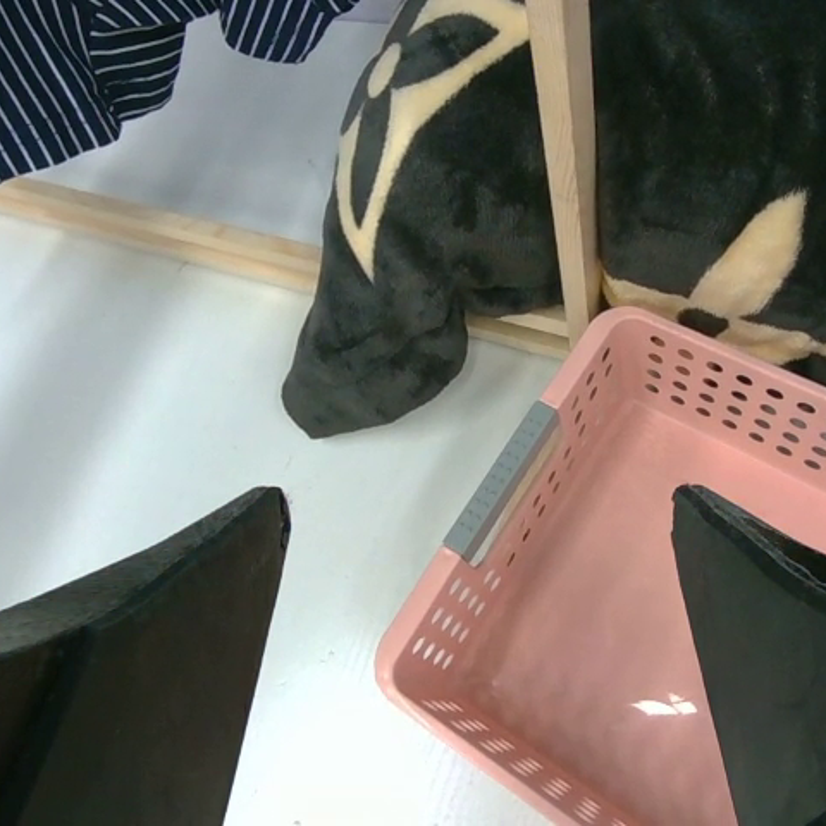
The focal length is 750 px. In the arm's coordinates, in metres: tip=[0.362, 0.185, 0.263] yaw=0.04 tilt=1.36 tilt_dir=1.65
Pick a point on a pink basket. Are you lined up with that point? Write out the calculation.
Pink basket: pixel (534, 661)
Spot straight below the gripper: (565, 671)
Gap right in the picture ~ -0.015 m
Gap up in the picture ~ 0.005 m
Picture right, in the arm's axes = (cos(yaw), sin(yaw)) = (cos(0.04), sin(0.04)) = (0.999, 0.040)
Picture up, in the arm's axes = (-sin(yaw), cos(yaw)) = (-0.040, 0.999)
Move = gap right * picture right + gap up * picture up = -0.015 * (0.999, 0.040) + 0.005 * (-0.040, 0.999) = (-0.015, 0.004) m
Target = tip + move = (0.362, 0.185) + (-0.015, 0.004) = (0.347, 0.189) m
Length of the move = sqrt((-0.015)**2 + 0.004**2) = 0.016 m
Lined up (within 0.02 m)? 0.016 < 0.02, so yes
